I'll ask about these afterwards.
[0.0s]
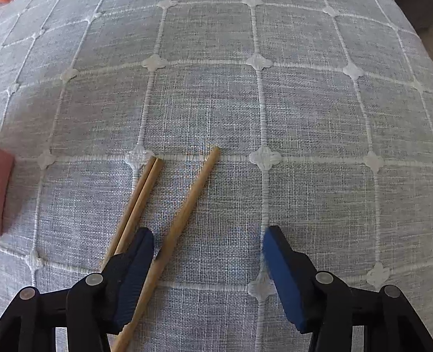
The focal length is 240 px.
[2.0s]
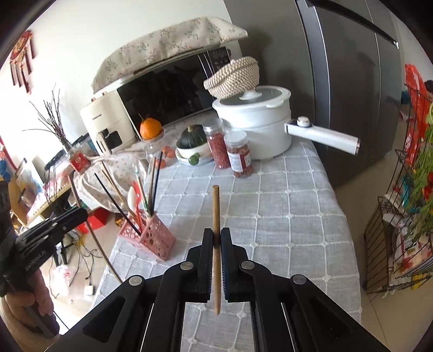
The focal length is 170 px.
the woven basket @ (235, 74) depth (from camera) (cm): 35
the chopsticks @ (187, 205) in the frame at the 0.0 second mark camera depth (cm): 13
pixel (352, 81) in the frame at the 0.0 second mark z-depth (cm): 14
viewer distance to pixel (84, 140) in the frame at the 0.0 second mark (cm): 14
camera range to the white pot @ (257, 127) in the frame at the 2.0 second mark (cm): 40
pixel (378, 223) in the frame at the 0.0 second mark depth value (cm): 12
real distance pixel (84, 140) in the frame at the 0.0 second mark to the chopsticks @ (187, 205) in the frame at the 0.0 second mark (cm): 8
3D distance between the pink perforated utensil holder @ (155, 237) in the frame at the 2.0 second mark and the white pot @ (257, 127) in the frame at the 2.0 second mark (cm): 35
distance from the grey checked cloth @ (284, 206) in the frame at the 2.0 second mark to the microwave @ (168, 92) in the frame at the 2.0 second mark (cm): 55
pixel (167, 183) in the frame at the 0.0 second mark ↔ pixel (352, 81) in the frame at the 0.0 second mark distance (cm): 14
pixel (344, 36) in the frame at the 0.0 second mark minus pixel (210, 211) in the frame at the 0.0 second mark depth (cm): 3
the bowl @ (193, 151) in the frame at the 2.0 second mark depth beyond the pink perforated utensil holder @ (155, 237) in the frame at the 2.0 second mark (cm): 18
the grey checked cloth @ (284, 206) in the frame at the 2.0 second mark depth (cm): 35
